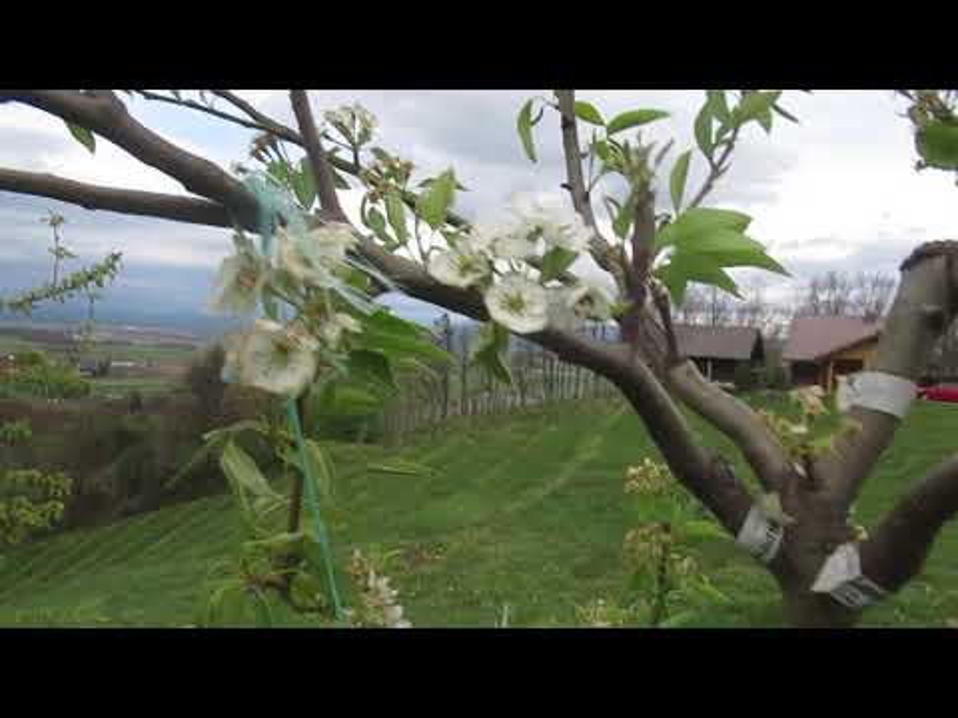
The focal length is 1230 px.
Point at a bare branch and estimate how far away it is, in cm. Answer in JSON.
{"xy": [144, 146], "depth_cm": 75.9}
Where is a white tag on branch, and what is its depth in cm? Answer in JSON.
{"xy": [877, 393], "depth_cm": 72.3}
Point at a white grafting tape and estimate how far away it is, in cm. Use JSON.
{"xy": [847, 579], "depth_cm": 68.9}
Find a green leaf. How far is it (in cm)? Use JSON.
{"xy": [398, 338], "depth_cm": 70.1}
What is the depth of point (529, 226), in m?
0.663
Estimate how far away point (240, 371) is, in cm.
61.7
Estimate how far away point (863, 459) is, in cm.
71.1
